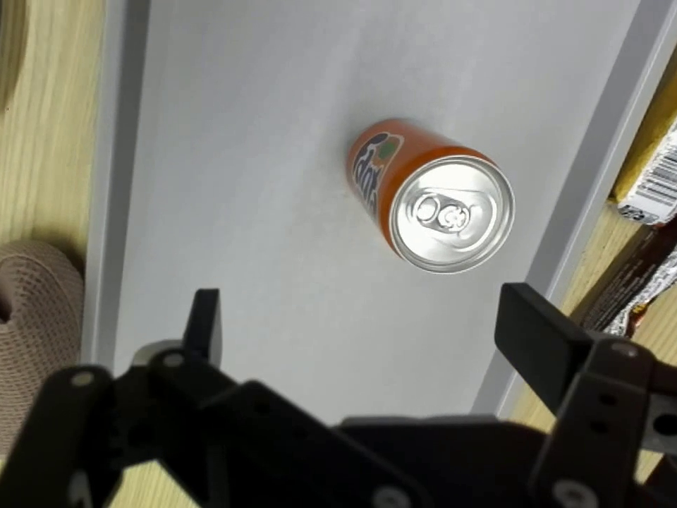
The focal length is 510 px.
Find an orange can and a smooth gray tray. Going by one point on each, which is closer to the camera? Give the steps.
Orange can: pixel (431, 196), depth ~ 22.0 cm
Smooth gray tray: pixel (259, 176), depth ~ 31.9 cm
Compare the depths: 22.0 < 31.9
Answer: orange can
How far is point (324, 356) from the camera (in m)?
0.37
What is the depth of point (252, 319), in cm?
35.5
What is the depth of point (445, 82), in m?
0.30
